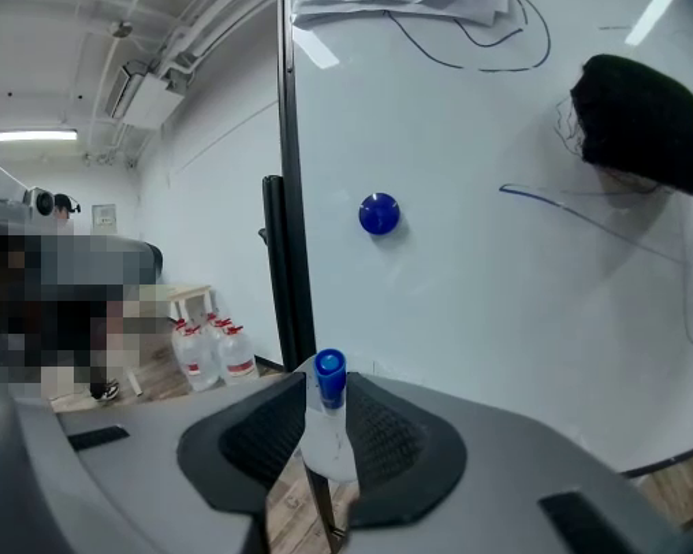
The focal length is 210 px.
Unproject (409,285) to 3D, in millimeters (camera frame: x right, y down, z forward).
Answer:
(46, 6, 150)

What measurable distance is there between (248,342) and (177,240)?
183.3cm

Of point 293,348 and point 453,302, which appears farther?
point 293,348

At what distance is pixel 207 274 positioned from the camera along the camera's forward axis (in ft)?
6.141

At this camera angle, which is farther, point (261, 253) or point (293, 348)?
point (261, 253)

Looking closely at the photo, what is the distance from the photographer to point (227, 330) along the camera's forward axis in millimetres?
1406

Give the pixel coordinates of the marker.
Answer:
(330, 394)

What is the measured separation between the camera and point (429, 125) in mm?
120

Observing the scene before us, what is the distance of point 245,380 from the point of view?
54.73 inches

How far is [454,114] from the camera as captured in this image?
0.111m

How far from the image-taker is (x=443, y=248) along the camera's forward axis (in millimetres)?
135

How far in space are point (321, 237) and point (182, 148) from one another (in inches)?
115.42

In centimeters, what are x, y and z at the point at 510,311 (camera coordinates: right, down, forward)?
(11.2, 2.3, 12.2)

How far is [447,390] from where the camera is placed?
0.498 ft

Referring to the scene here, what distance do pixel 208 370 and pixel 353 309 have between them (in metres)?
1.790

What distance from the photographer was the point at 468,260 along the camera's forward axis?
5.10 inches

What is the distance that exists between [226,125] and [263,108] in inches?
19.41

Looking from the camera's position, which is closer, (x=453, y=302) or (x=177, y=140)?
(x=453, y=302)
